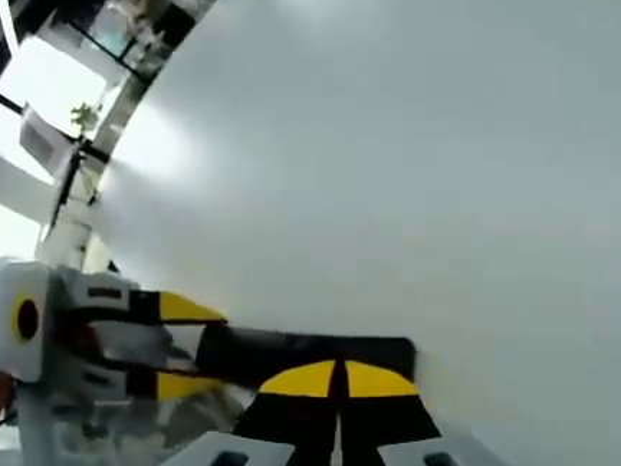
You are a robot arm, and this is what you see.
Query: Tell me by how much pixel (364, 23) is farther from the camera than pixel (462, 229).
[A] 10.6cm
[B] 17.3cm
Result: A
Query: Tell me by how much pixel (352, 245) is farther from the camera than pixel (443, 429).
[A] 14.8cm
[B] 9.7cm
[C] 22.8cm
[D] 6.3cm
Result: D
Query: Not the pixel distance, the real one: how far is pixel (466, 328) from pixel (364, 23)?
[A] 60.6cm
[B] 12.6cm
[C] 27.6cm
Result: C
Query: Is pixel (466, 328) less than 6.2cm away from where the picture was taken?
[A] No
[B] Yes
Result: A
Query: What's the length of the vector from pixel (439, 361) to pixel (352, 245)?
[A] 8.0cm
[B] 4.7cm
Result: A
Query: Estimate the camera's range to pixel (555, 179).
[A] 21.8cm
[B] 11.0cm
Result: B
